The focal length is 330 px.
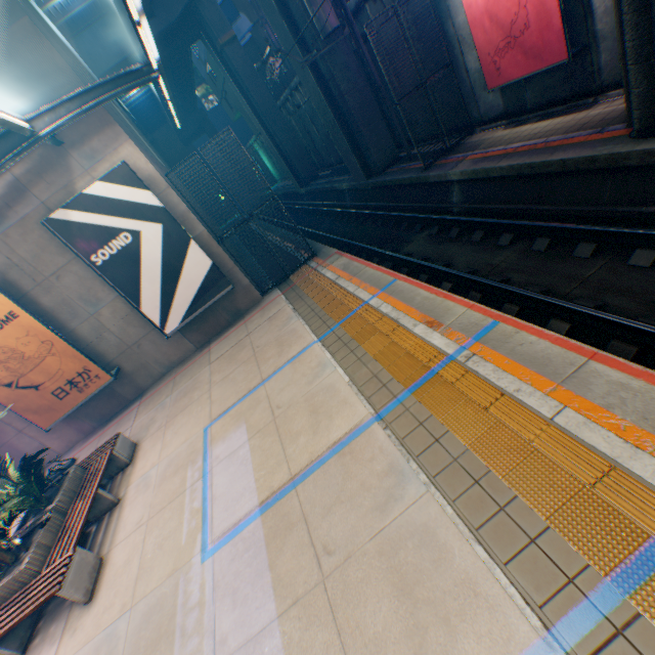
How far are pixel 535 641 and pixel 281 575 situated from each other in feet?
8.60

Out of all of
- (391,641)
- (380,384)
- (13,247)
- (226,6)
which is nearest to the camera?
(391,641)

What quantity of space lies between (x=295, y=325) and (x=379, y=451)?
495cm

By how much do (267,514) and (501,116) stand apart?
13.8 meters

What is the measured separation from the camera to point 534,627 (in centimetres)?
251

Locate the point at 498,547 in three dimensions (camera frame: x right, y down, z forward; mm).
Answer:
(1563, 2002, 2986)

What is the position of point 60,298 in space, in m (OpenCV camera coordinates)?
(-8.13, -0.89, 9.98)

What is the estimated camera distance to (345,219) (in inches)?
717

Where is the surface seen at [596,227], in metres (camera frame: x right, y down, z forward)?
(5.36, -1.99, 6.54)

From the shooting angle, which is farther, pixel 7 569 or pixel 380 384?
pixel 7 569

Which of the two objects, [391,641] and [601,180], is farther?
[601,180]

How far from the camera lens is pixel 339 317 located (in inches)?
307

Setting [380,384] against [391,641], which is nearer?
[391,641]

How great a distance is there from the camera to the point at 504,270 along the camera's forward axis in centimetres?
771

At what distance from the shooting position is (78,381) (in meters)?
10.1

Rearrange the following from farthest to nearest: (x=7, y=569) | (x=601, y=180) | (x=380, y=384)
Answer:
(x=601, y=180), (x=7, y=569), (x=380, y=384)

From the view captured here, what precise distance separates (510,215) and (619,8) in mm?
4394

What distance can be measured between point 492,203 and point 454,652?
10.5 m

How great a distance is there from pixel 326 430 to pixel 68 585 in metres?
4.80

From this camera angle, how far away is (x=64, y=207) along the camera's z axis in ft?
28.2

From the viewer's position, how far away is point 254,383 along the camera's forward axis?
7719 mm

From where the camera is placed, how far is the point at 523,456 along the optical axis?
11.2ft

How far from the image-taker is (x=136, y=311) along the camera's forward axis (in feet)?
35.4
